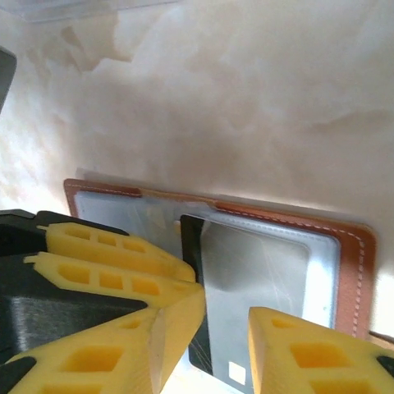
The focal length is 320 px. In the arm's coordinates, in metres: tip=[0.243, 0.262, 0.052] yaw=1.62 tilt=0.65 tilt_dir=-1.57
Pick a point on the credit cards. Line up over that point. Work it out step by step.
Credit cards: at (259, 262)
Going straight down, the gripper lands at: (262, 265)
Error right in the image: about -0.001 m
Error up in the image: about 0.000 m
Image right, in the arm's axes = (cos(yaw), sin(yaw)) = (cos(1.62), sin(1.62)) = (-0.049, 0.999)
Image up, in the arm's axes = (-sin(yaw), cos(yaw)) = (-0.999, -0.049)
Move = error right * image right + error up * image up = -0.001 * (-0.049, 0.999) + 0.000 * (-0.999, -0.049) = (0.000, -0.001) m
New position = tip + move = (0.243, 0.262) + (0.000, -0.001) = (0.243, 0.261) m
Distance to move = sqrt(0.000^2 + (-0.001)^2) = 0.001 m
Lined up before moving (within 0.02 m)? 0.001 < 0.02, so yes
